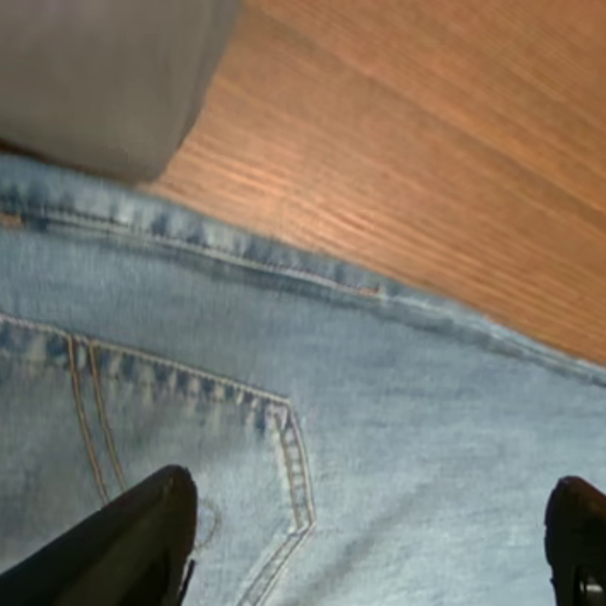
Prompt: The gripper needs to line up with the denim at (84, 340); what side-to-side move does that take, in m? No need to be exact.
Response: Should be 0.10 m to the left.

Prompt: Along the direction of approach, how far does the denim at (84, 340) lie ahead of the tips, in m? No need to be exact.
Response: The denim at (84, 340): 0.09 m.

